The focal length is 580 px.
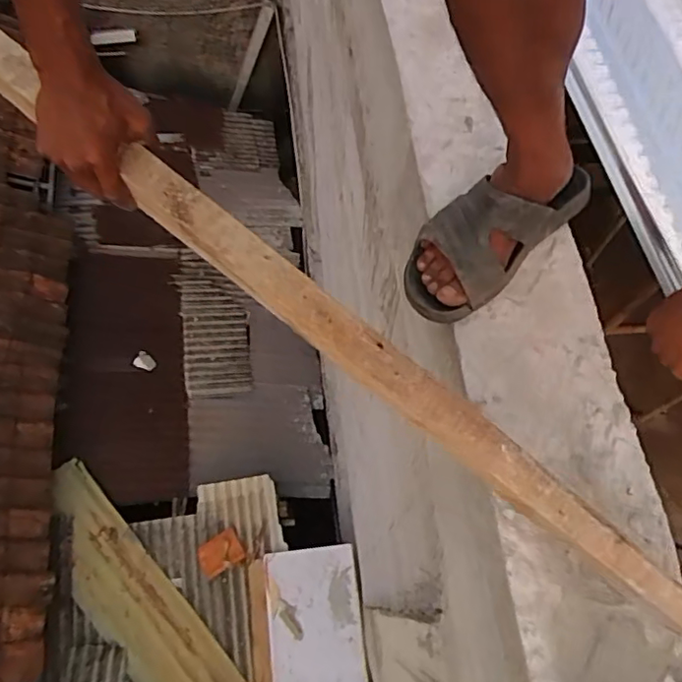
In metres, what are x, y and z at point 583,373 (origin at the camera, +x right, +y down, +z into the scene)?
(0.257, 0.033, 0.626)

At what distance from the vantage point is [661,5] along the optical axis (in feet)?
2.522

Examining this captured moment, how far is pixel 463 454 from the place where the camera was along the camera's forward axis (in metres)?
0.493

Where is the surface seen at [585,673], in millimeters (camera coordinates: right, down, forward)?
(215, 291, 527)

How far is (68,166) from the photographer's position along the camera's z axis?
508 mm

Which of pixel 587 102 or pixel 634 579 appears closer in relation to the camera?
pixel 634 579

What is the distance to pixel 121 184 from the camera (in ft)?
1.749

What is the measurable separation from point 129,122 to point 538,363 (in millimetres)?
477

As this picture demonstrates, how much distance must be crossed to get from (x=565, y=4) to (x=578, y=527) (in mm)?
403

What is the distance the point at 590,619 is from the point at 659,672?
0.209ft

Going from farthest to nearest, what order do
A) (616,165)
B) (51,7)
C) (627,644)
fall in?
1. (616,165)
2. (627,644)
3. (51,7)

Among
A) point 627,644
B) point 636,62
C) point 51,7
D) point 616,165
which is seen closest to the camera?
point 51,7

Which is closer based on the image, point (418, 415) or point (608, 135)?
point (418, 415)

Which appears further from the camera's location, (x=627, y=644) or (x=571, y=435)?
(x=571, y=435)

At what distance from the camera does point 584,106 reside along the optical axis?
705mm

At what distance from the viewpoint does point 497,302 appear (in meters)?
0.657

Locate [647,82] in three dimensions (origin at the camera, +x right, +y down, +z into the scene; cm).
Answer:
(39.7, -33.7, 75.3)

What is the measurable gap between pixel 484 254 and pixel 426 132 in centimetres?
23.6

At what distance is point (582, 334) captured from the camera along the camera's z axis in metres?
0.643

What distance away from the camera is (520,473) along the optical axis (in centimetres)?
49.2

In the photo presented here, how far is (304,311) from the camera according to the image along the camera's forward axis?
51.8 cm

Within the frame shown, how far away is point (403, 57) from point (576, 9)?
1.427 ft

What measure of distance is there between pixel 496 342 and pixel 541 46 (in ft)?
0.997
